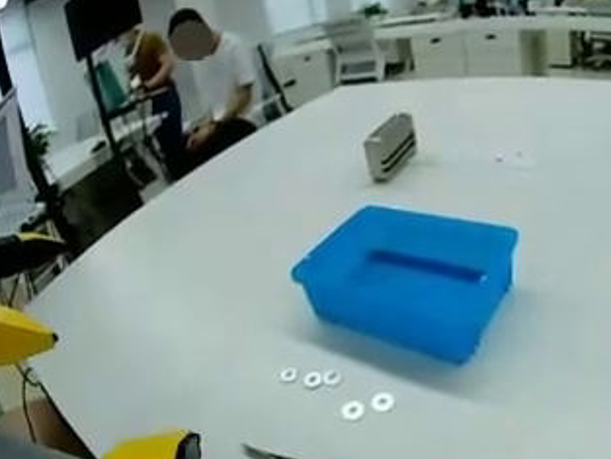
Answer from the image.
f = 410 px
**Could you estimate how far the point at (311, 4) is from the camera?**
That's 504.5cm.

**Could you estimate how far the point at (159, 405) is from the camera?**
That's 34.4cm.

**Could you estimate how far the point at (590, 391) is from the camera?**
That's 21.4cm.

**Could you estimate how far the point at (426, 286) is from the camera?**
That's 36.1cm.

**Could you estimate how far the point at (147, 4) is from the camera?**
That's 383.9cm.

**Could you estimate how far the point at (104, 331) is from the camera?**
That's 48.0cm.

